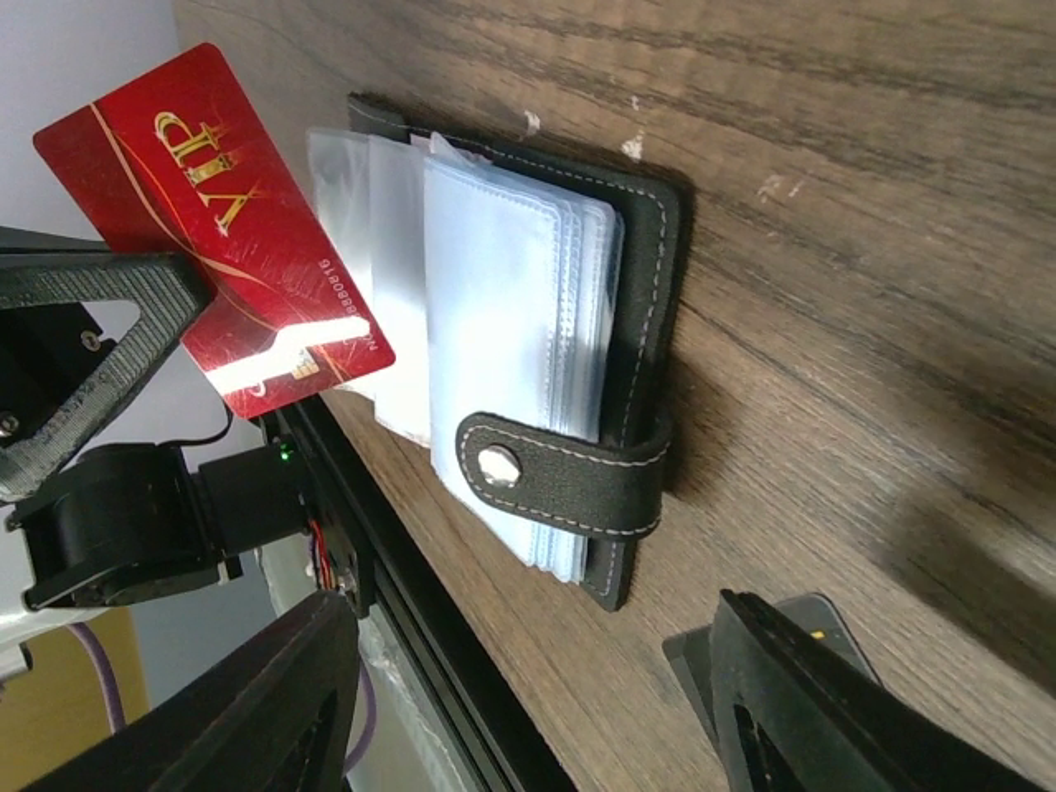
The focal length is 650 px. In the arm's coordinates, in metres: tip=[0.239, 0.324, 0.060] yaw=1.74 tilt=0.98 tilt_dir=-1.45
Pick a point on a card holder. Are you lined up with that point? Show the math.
Card holder: pixel (644, 297)
Spot straight below the gripper: (750, 526)
Offset right in the image: about -0.026 m
Offset up in the image: about 0.039 m
Image right, in the arm's axes = (cos(yaw), sin(yaw)) = (cos(1.74), sin(1.74)) = (-0.168, 0.986)
Image up, in the arm's axes = (-sin(yaw), cos(yaw)) = (-0.986, -0.168)
Move = offset right * image right + offset up * image up = -0.026 * (-0.168, 0.986) + 0.039 * (-0.986, -0.168) = (-0.034, -0.032) m
Target = tip + move = (0.239, 0.324) + (-0.034, -0.032) = (0.205, 0.292) m
Distance to move = sqrt((-0.034)^2 + (-0.032)^2) = 0.047 m
Lined up (within 0.02 m)? 0.047 >= 0.02, so no
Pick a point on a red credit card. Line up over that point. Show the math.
Red credit card: pixel (215, 223)
Spot straight below the gripper: (750, 526)
Offset right in the image: about -0.116 m
Offset up in the image: about 0.047 m
Image right, in the arm's axes = (cos(yaw), sin(yaw)) = (cos(1.74), sin(1.74)) = (-0.168, 0.986)
Image up, in the arm's axes = (-sin(yaw), cos(yaw)) = (-0.986, -0.168)
Move = offset right * image right + offset up * image up = -0.116 * (-0.168, 0.986) + 0.047 * (-0.986, -0.168) = (-0.027, -0.122) m
Target = tip + move = (0.239, 0.324) + (-0.027, -0.122) = (0.212, 0.202) m
Distance to move = sqrt((-0.027)^2 + (-0.122)^2) = 0.125 m
Lined up already (within 0.02 m)? 0.125 >= 0.02, so no
